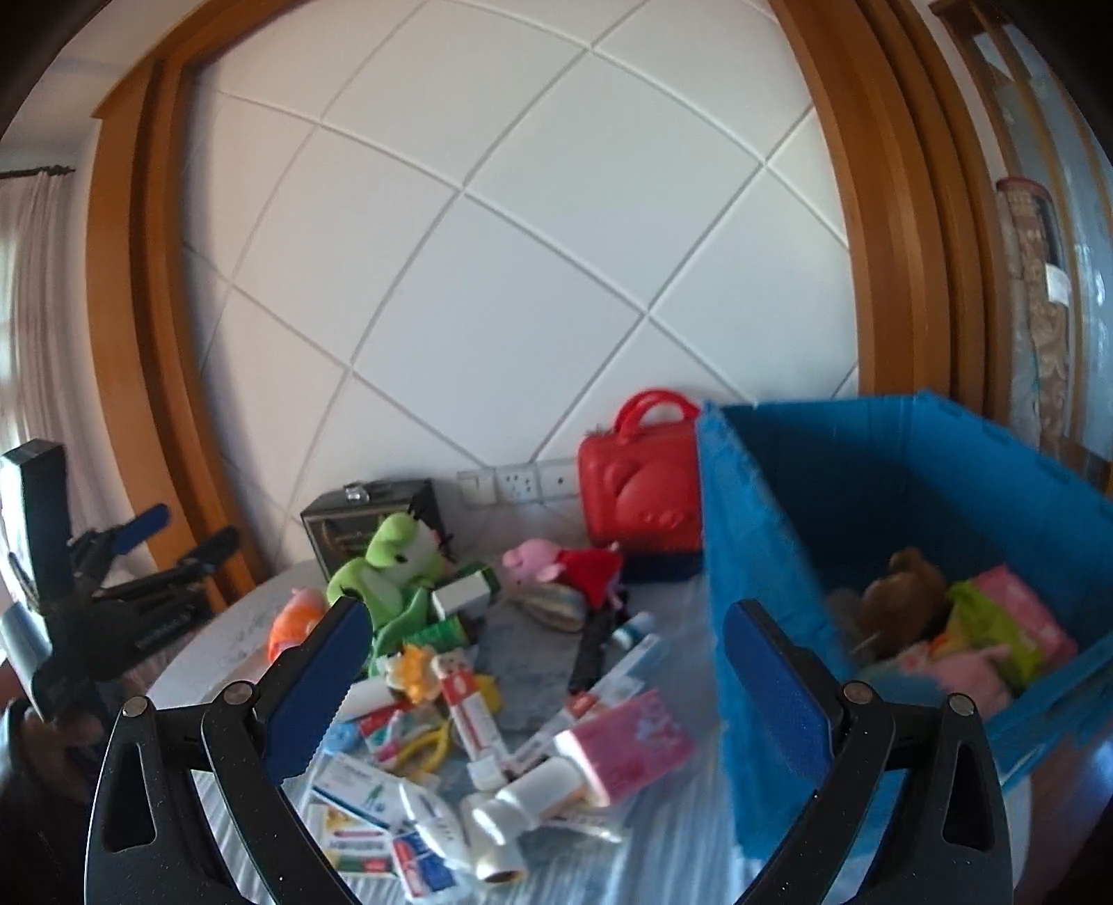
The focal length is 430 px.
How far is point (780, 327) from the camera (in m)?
0.715
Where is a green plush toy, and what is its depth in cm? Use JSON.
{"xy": [390, 564], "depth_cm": 60.3}
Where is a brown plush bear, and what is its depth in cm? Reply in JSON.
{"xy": [901, 599], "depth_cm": 35.3}
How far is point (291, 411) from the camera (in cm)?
83.8
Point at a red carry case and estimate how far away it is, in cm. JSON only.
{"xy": [644, 495], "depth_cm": 68.4}
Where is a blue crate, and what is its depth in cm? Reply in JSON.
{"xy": [766, 557], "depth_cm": 24.2}
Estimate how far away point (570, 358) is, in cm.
77.4
